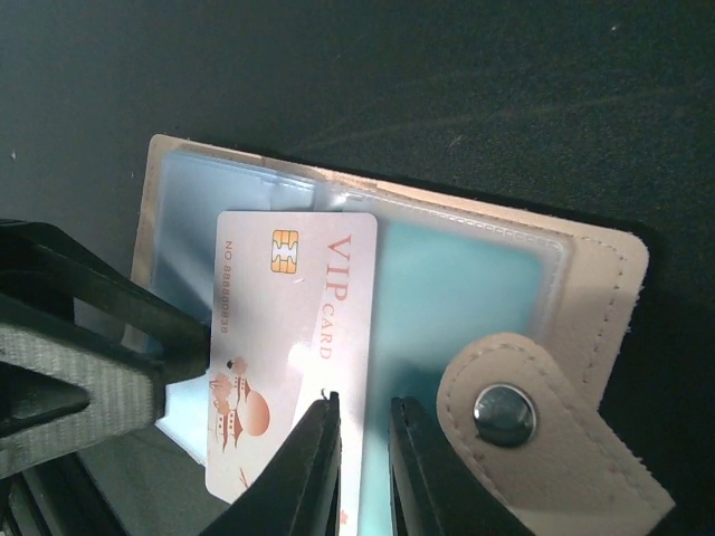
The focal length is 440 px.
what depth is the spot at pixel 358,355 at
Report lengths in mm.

About 104 mm

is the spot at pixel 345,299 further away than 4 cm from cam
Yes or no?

Yes

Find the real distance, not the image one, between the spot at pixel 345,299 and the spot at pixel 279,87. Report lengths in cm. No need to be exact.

About 7 cm

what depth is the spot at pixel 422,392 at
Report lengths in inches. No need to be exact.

About 4 in

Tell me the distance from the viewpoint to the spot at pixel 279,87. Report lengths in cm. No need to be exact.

About 13 cm

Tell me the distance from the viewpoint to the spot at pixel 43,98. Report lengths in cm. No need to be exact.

About 25 cm

